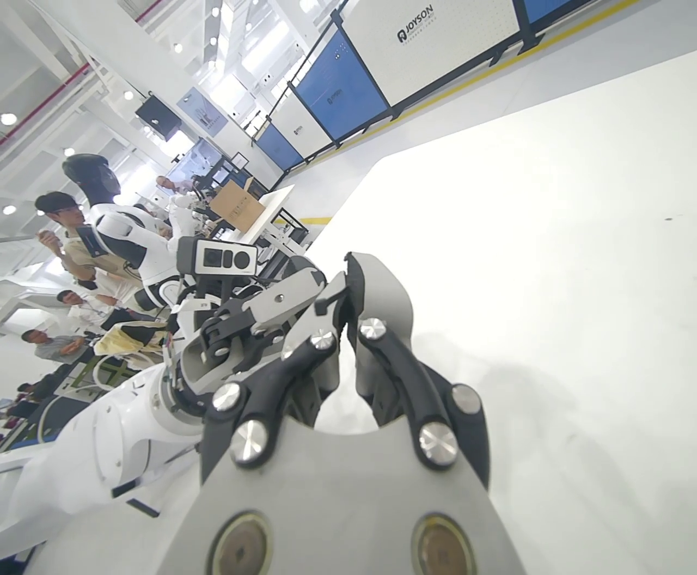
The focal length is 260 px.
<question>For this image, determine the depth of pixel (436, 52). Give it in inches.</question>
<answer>83.5</answer>
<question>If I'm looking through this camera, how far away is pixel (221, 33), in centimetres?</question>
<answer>402.9</answer>
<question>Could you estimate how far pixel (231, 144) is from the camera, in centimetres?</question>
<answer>445.3</answer>
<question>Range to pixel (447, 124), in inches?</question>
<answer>75.3</answer>
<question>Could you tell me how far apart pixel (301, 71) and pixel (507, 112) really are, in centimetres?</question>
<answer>283.8</answer>
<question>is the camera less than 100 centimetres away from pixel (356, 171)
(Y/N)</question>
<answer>N</answer>
